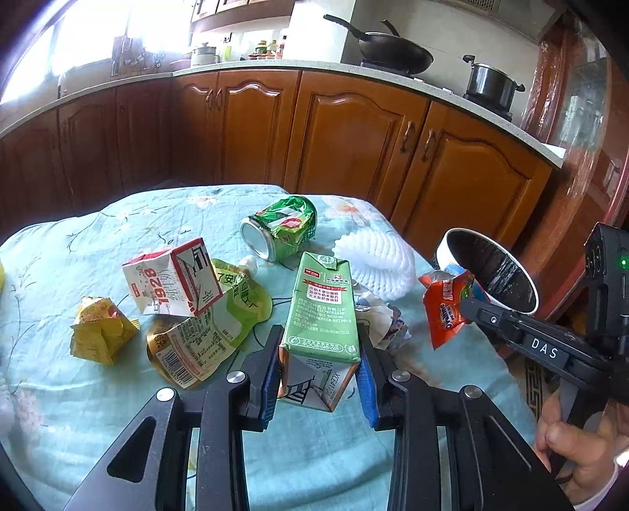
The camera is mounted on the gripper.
Prompt: I'm about to grab the green drink carton. How wide is it? I need it in mm.
Response: It's about 32 mm across.

Prompt: What is the depth value of the green drink carton? I need it in mm.
Response: The green drink carton sits about 93 mm away.

